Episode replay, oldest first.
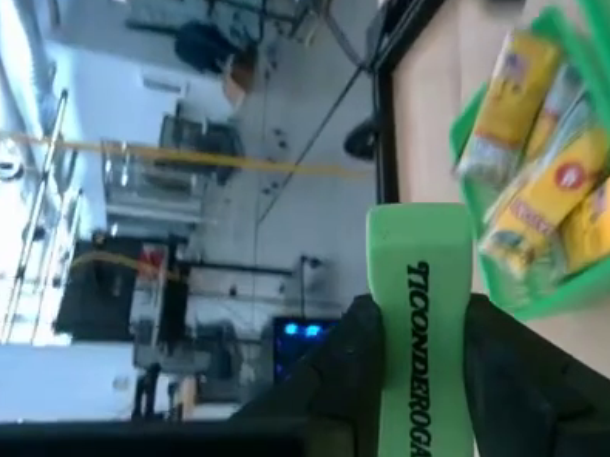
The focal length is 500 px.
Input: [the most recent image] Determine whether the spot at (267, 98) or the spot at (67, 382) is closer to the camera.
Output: spot at (67, 382)
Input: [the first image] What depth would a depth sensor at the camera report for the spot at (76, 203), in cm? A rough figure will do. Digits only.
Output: 460
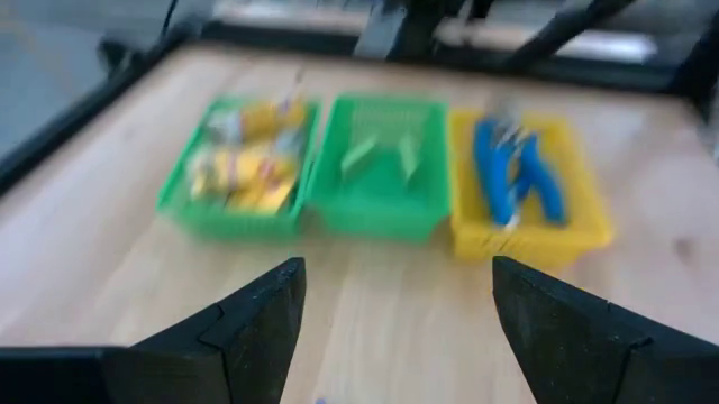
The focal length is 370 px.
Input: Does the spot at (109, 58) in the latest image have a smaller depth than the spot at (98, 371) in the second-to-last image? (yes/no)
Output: Yes
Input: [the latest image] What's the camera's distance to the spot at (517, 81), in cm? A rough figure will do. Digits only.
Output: 51
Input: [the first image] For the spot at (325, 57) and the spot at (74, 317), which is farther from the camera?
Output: spot at (325, 57)
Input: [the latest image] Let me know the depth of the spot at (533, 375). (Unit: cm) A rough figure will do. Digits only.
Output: 8
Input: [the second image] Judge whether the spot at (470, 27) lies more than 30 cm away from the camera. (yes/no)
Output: Yes
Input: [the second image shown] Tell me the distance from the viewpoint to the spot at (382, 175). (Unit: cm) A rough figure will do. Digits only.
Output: 38
